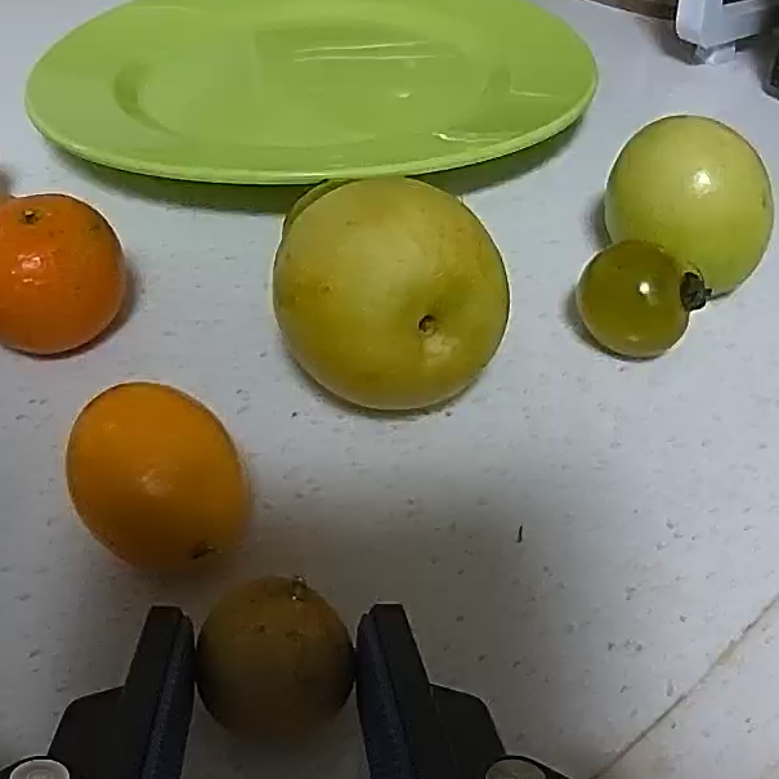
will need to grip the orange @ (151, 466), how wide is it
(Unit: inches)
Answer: 1.2 inches.
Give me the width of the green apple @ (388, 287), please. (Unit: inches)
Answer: 1.9 inches.
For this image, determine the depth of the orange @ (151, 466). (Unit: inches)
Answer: 5.3 inches.
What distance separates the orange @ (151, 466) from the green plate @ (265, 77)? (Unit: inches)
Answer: 8.5 inches.
